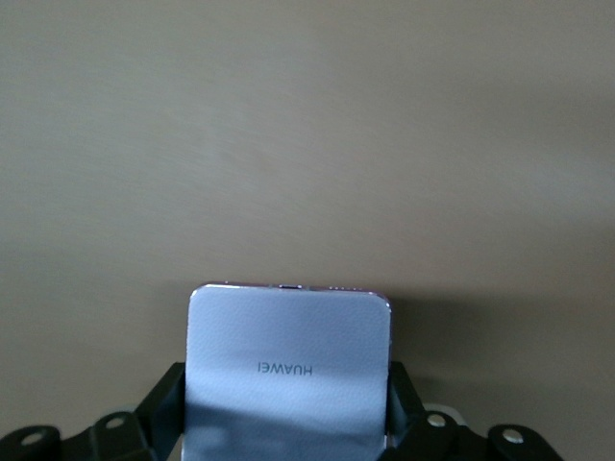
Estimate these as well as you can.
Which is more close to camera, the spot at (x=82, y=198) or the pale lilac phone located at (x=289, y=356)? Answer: the pale lilac phone located at (x=289, y=356)
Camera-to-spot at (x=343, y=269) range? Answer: 7.0 in
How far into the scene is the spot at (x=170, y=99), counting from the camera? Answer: 7.0 in
